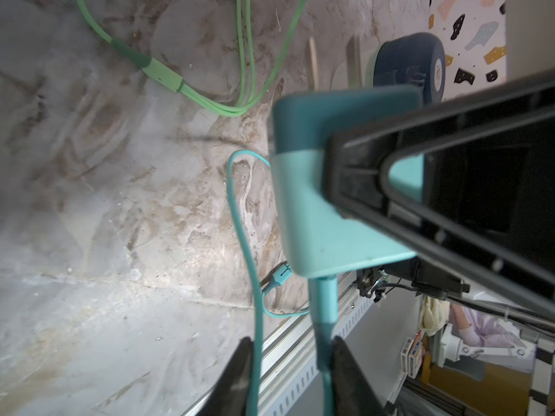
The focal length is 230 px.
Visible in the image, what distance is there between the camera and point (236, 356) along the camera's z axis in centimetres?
8.1

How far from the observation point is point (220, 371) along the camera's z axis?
0.234m

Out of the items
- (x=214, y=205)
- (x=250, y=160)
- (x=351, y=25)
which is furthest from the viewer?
(x=351, y=25)

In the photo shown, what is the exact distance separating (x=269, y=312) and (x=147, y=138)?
20.5cm

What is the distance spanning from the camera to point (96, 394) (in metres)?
0.166

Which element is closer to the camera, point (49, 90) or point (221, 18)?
point (49, 90)

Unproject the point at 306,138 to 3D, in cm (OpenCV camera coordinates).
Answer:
(0.7, -1.5, 5.6)

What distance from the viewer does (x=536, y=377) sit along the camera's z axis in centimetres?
50.2

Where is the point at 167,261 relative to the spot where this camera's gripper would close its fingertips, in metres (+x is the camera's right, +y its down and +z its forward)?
(-0.092, -0.014, 0.095)

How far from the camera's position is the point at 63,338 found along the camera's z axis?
15.1 cm

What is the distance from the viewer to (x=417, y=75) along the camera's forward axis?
229 millimetres

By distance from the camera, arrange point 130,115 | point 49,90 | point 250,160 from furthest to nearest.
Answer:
point 250,160 > point 130,115 > point 49,90

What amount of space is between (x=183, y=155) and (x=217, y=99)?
0.177ft

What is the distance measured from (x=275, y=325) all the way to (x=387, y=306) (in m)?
0.397

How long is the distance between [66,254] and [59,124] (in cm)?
7.1

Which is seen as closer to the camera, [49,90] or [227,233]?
[49,90]

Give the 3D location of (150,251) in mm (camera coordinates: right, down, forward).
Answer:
(-93, 31, 180)

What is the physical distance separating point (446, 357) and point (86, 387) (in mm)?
1517

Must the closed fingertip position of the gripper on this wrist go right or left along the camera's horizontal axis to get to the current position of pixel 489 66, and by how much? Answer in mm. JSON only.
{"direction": "right", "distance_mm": 456}

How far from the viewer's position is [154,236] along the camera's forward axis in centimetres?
18.0

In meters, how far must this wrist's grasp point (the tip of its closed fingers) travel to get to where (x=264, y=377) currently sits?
0.234

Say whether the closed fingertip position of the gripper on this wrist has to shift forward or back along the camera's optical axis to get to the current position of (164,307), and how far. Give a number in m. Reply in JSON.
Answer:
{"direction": "forward", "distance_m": 0.097}

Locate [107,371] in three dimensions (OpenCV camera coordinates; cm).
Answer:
(-11.9, 10.7, 16.9)

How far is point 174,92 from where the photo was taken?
0.179m

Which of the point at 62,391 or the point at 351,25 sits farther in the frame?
the point at 351,25

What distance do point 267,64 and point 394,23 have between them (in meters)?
0.320

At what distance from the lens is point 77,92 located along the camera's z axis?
14.5cm
